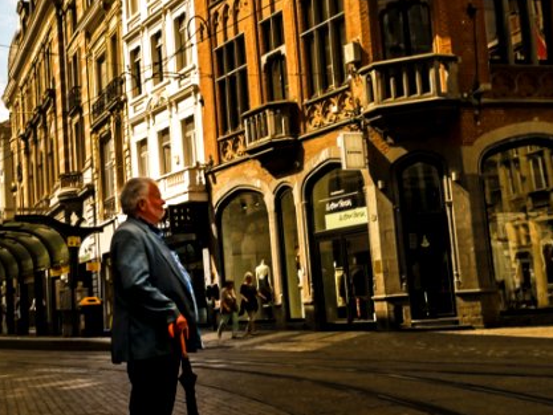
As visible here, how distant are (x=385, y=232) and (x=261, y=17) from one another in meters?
8.06

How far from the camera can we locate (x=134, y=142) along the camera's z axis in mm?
35185

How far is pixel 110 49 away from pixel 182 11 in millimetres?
7551

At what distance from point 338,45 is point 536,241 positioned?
6717mm

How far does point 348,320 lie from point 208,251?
731cm

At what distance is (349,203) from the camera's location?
23570 millimetres

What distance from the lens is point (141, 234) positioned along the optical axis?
537 centimetres

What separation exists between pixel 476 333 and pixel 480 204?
10.5ft

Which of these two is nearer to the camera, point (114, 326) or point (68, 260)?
point (114, 326)

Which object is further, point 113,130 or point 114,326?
point 113,130

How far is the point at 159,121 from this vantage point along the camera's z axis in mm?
33137

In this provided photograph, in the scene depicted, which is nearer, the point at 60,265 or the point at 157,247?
the point at 157,247

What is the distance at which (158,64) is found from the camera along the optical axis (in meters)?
32.7

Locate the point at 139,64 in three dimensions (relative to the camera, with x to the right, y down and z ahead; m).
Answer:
(-5.13, -5.39, 34.26)

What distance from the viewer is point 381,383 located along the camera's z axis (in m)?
10.9

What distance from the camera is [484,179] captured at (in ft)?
72.1

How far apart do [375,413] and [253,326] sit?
17.4m

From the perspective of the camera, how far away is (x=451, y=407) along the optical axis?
8.65 metres

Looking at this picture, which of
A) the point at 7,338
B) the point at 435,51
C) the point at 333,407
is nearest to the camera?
the point at 333,407

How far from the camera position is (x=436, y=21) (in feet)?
71.8

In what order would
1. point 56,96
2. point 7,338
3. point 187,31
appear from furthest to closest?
point 56,96 > point 7,338 > point 187,31

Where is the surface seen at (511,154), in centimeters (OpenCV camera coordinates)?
(543, -126, 2239)

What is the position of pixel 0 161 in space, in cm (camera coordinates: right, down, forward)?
(-2267, -379, 7404)
